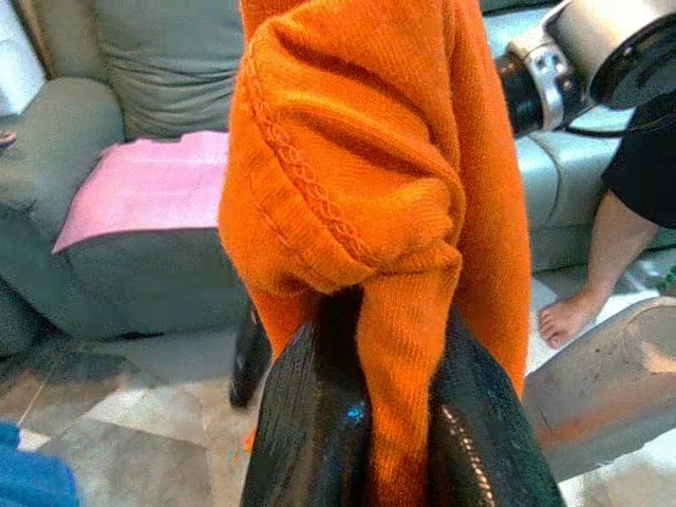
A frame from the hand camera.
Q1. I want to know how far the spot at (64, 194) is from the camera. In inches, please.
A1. Estimated at 34.4 in.

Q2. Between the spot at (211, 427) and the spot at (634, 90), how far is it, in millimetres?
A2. ~981 mm

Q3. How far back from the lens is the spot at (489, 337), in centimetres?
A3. Its depth is about 10.1 cm.

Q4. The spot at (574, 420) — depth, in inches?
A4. It's roughly 13.4 in from the lens.

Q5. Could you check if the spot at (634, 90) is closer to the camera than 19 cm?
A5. Nope.

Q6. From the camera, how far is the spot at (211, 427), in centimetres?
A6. Its depth is about 96.1 cm.

